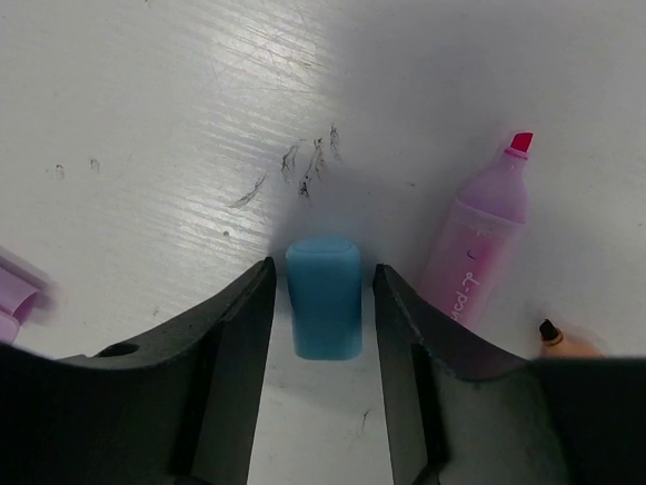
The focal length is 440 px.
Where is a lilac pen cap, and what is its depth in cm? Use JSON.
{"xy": [11, 295], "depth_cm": 15.0}
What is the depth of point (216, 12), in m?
0.127
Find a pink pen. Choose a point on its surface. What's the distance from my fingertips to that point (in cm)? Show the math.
Where the fingertips would meet: at (324, 272), depth ~ 14.9 cm
Pink pen: at (483, 228), depth ~ 13.3 cm
Forward = object depth - fingertip depth = 13.3 - 14.9 = -1.6 cm
Right of the fingertips ~ 4.9 cm
Down from the fingertips ~ -1.5 cm
Distance = sqrt(forward**2 + right**2 + down**2) = sqrt((-1.6)**2 + 4.9**2 + (-1.5)**2) = 5.4 cm
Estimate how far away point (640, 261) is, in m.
0.146
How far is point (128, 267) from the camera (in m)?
0.156
